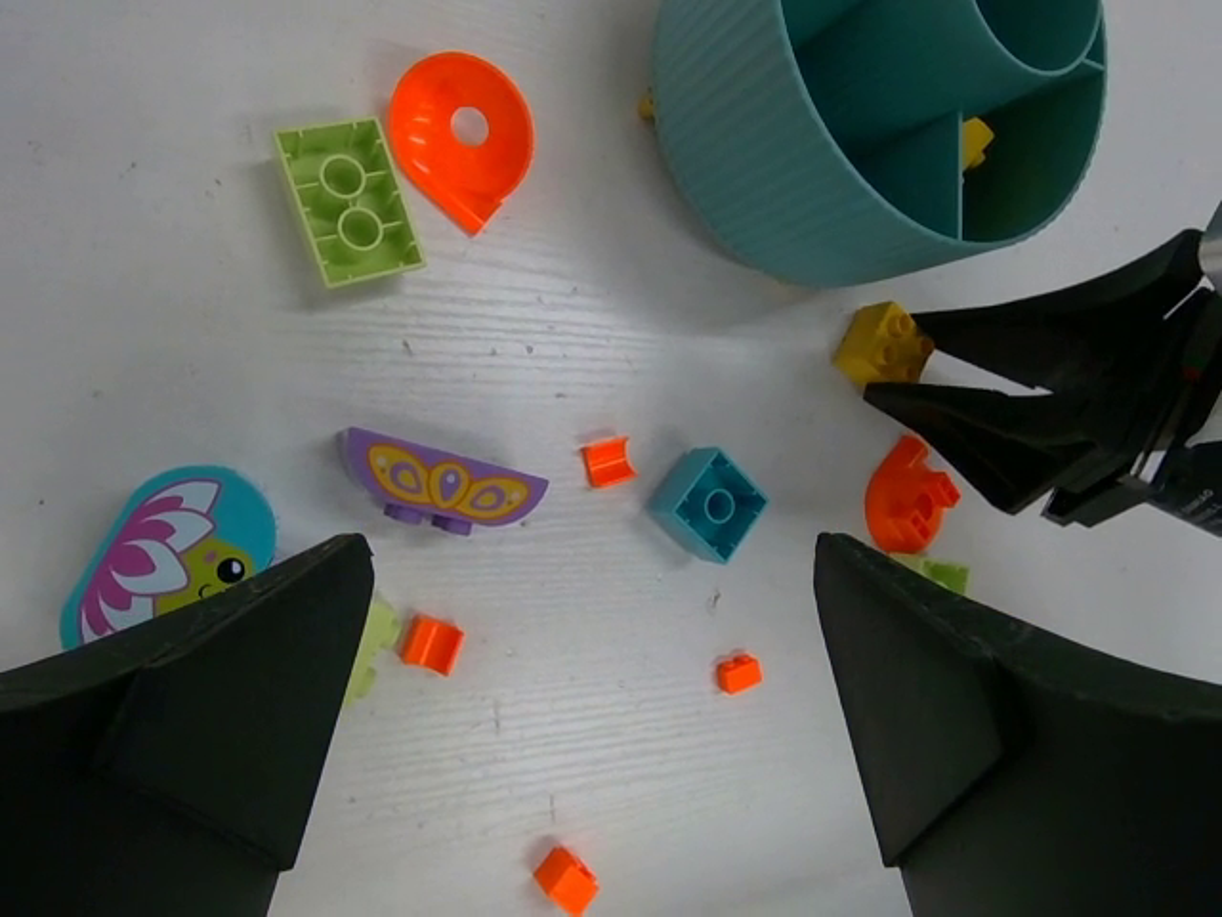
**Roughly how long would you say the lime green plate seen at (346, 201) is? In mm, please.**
Roughly 47 millimetres.

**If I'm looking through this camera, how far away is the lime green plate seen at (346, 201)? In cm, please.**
Roughly 22.6 centimetres.

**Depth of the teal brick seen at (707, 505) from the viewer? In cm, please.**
Roughly 28.2 centimetres.

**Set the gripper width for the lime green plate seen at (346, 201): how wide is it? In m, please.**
Roughly 0.031 metres.

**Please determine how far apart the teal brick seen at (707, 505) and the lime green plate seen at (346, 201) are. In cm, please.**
Roughly 16.0 centimetres.

